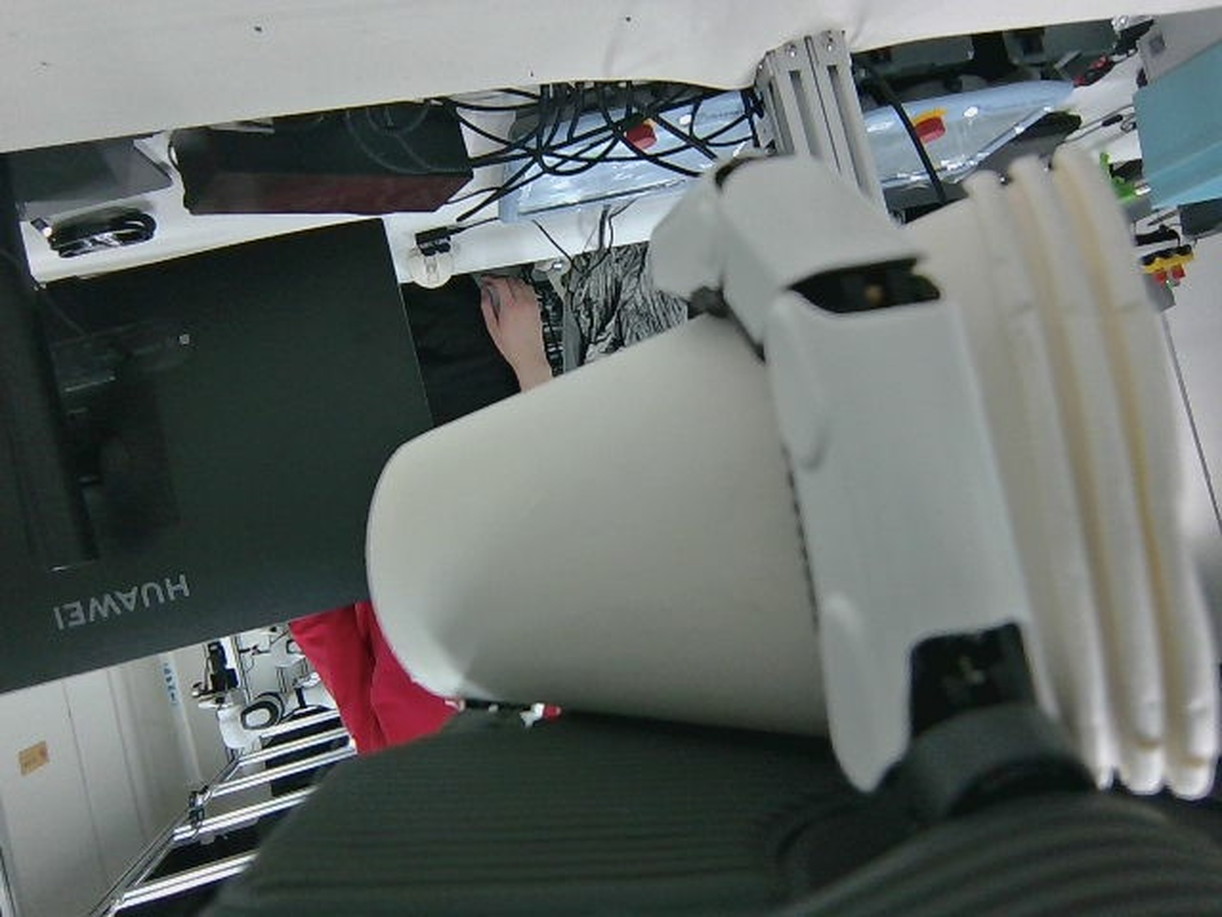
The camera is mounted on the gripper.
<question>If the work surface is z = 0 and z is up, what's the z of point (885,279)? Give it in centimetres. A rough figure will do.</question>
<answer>about 28 cm</answer>
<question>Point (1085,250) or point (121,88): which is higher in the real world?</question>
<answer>point (1085,250)</answer>
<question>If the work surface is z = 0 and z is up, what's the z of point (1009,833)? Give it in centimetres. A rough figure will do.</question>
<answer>about 32 cm</answer>
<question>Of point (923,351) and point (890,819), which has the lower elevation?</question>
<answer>point (923,351)</answer>
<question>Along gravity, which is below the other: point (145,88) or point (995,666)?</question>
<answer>point (145,88)</answer>
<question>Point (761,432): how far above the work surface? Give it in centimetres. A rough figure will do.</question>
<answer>about 29 cm</answer>
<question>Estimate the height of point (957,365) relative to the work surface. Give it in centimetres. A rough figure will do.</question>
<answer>about 29 cm</answer>
